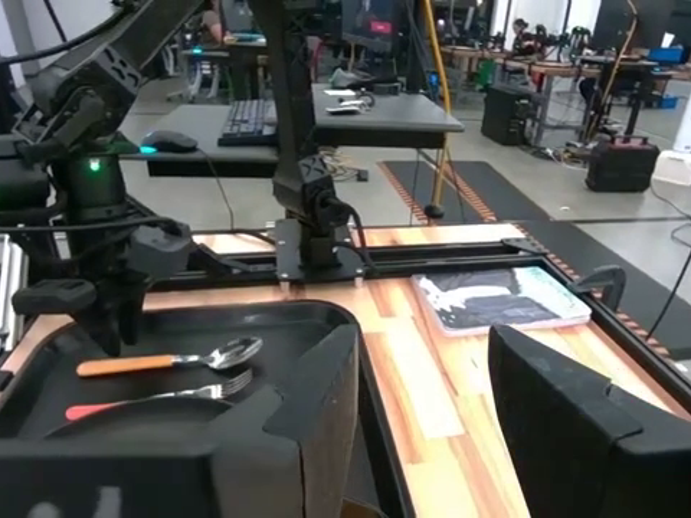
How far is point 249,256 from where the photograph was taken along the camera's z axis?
0.729 metres

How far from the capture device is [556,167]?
396.8 centimetres

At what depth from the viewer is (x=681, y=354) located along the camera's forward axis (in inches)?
70.49

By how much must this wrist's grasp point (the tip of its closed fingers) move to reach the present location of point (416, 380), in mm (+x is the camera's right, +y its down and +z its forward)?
(60, 116, 406)

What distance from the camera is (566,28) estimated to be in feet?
14.586

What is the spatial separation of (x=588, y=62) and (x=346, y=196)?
2.513 metres

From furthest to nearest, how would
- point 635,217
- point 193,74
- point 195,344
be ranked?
point 193,74, point 635,217, point 195,344

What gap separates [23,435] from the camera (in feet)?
1.473

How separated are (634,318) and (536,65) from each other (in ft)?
9.819

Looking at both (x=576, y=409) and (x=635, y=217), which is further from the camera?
(x=635, y=217)

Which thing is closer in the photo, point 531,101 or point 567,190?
point 567,190

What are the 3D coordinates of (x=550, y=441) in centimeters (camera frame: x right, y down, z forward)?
(3.4, 3.1, 7.5)

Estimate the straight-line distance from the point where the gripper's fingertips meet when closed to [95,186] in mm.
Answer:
423

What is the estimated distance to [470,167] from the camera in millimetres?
3875

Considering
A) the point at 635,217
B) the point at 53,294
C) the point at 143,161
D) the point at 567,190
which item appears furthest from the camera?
the point at 567,190

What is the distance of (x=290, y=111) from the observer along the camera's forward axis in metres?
0.578

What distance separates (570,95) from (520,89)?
2.014 ft

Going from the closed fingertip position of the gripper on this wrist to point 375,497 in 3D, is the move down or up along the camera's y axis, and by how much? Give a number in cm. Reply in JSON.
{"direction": "down", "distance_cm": 18.1}

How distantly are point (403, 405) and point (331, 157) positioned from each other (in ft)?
11.708

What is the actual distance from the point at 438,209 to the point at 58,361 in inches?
41.02

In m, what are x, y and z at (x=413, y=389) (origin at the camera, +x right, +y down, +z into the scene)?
(0.075, 0.141, 0.500)

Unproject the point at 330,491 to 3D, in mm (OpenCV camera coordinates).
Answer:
(-2, 41, 81)

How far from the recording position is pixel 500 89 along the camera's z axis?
14.809ft

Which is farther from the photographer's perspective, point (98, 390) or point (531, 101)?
point (531, 101)

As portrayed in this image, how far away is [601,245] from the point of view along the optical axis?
264.0cm

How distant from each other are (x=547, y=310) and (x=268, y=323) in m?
0.379

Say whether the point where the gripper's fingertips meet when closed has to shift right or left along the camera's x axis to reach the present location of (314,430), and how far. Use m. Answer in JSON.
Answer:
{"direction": "left", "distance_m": 0.024}
